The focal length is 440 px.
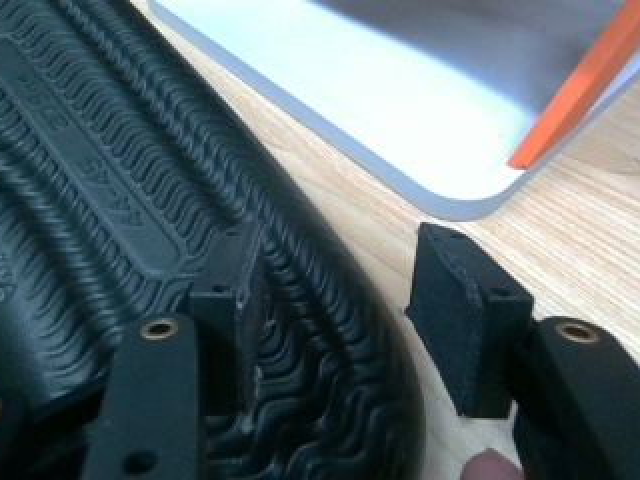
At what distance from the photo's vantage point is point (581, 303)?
14.6 cm

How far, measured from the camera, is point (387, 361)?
98mm

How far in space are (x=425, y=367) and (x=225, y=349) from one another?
0.07 metres

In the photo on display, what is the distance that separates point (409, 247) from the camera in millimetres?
159

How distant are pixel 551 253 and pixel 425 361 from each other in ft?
0.22

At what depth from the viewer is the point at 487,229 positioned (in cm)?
16.2

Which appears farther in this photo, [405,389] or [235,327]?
[405,389]

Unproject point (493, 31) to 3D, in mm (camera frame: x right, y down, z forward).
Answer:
(83, -101, 213)

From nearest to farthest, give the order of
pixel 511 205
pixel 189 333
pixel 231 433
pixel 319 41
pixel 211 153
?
pixel 189 333
pixel 231 433
pixel 211 153
pixel 511 205
pixel 319 41

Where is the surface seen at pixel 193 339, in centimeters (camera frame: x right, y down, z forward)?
(-1.9, 1.5, 6.4)

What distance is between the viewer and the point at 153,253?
0.11 metres

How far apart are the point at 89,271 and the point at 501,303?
109mm

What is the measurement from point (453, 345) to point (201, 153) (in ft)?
0.31

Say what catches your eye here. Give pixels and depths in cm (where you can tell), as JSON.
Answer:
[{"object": "orange post", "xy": [595, 81], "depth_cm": 14.5}, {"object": "sole", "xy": [75, 201]}]

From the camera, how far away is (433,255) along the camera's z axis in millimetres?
92

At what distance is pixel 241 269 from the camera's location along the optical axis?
78 millimetres

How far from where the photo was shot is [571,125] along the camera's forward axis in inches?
6.37

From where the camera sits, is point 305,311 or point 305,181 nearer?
point 305,311
